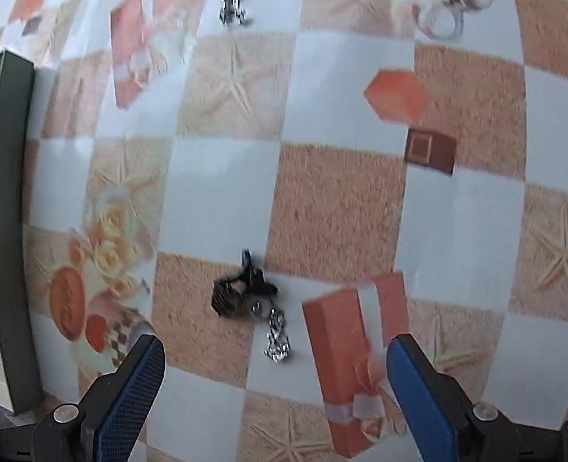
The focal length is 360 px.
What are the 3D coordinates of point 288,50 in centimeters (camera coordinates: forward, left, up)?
(18.1, -0.3, 10.0)

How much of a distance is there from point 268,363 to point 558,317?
160mm

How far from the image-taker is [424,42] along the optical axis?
6.45 inches

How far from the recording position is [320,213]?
17.6 centimetres

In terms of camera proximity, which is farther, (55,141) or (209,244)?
(55,141)

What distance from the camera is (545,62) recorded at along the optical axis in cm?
14.6

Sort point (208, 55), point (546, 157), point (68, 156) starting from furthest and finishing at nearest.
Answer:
point (68, 156) → point (208, 55) → point (546, 157)

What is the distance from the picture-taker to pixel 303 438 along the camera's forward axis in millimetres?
175

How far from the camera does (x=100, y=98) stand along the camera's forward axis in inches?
8.29

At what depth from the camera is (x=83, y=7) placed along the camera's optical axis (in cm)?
22.1

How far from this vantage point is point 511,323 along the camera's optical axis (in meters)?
0.152

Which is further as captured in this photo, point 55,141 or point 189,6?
point 55,141

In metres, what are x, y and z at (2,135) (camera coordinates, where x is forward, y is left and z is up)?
(0.203, 0.213, 0.076)

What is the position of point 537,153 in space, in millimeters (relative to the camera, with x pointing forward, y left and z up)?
(149, -132, 42)

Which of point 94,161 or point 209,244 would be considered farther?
point 94,161

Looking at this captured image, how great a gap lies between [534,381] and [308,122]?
185mm

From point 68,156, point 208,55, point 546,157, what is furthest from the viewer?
point 68,156

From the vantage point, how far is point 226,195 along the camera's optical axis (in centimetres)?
18.8

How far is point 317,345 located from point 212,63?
6.60 inches

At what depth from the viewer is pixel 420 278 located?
0.164 metres

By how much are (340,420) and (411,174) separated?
133 mm

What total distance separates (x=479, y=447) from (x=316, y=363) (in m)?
0.122

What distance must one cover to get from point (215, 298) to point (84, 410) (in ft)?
0.378
